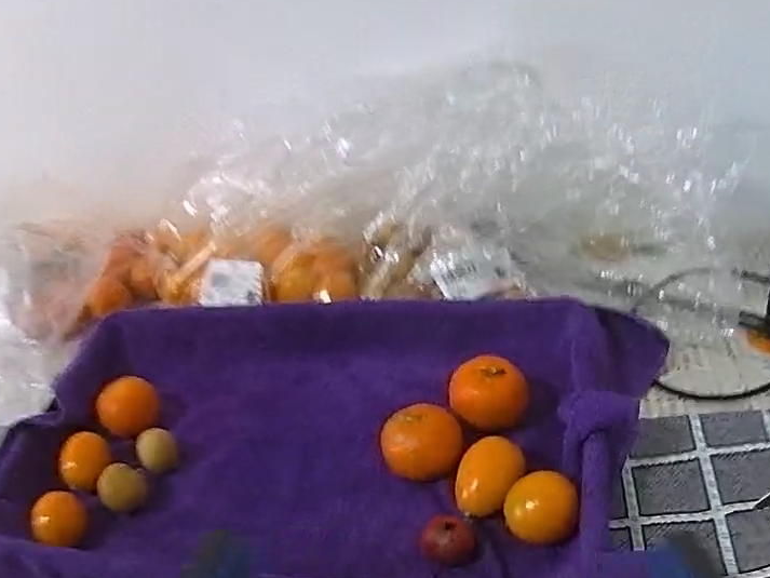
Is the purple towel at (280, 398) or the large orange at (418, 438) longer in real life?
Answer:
the purple towel
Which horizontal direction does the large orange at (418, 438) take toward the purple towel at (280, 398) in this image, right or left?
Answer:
left
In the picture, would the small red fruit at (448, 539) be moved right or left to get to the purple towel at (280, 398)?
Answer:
left
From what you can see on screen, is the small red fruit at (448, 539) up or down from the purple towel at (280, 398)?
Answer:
down
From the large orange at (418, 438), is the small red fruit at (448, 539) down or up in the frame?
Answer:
down
